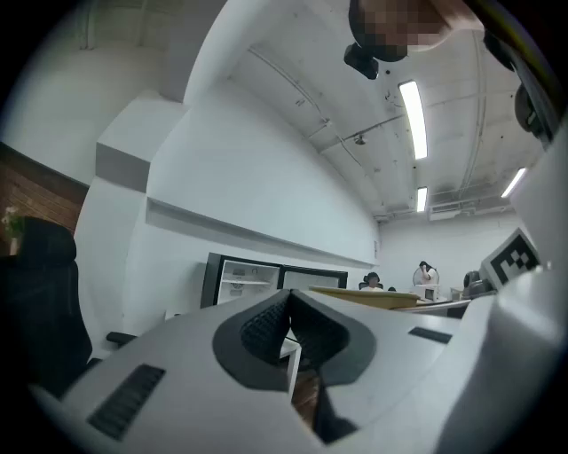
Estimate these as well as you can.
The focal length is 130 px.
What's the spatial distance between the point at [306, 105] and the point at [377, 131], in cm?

117

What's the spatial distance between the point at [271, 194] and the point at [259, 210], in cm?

21

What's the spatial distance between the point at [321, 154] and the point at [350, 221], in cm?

132

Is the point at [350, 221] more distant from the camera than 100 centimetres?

yes

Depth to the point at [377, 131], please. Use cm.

155

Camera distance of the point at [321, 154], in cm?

200

